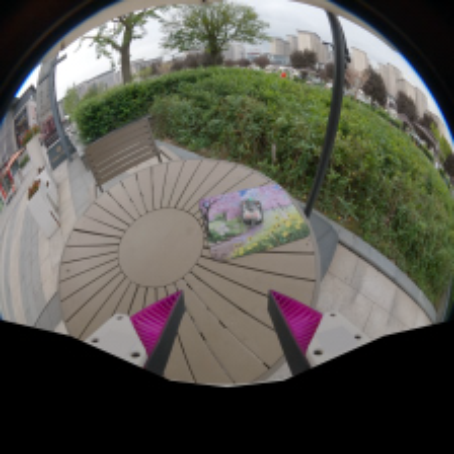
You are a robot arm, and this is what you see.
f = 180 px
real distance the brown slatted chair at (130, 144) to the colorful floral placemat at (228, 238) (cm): 99.9
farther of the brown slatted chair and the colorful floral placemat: brown slatted chair
